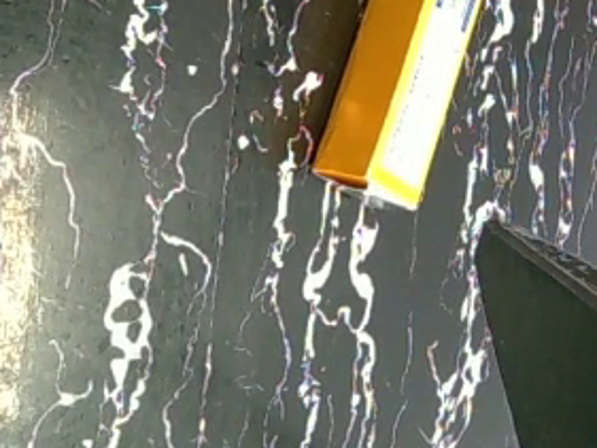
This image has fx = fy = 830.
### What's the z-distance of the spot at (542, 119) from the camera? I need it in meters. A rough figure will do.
0.64 meters

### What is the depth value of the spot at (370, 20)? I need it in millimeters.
443 millimeters

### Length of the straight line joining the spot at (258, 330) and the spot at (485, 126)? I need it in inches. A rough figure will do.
9 inches

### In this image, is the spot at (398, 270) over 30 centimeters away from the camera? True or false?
true

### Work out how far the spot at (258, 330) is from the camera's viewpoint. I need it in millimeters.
432 millimeters

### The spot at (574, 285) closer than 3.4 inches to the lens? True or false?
false

